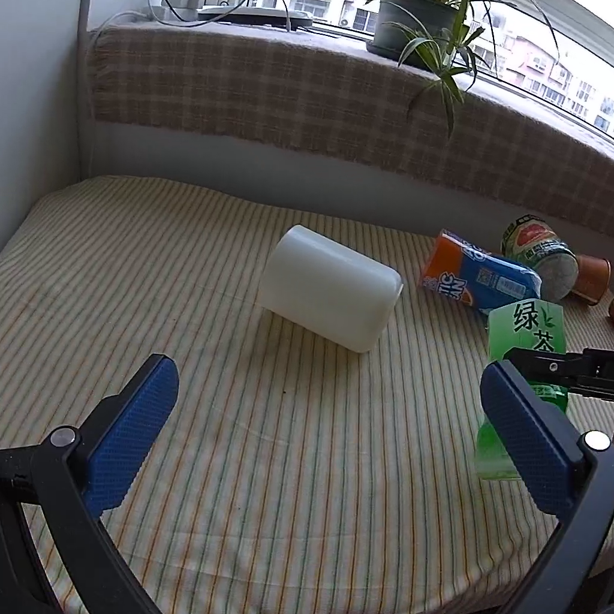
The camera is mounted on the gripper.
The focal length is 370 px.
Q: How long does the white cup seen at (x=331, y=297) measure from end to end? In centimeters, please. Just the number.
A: 9.9
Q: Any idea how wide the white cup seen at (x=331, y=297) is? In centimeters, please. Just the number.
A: 7.0
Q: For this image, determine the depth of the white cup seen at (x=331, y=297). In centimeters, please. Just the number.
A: 26.3
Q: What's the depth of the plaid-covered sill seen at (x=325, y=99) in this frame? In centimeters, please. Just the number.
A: 42.2
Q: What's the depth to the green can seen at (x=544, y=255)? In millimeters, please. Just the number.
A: 375
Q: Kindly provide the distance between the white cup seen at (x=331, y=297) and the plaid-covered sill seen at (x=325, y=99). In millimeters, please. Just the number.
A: 272
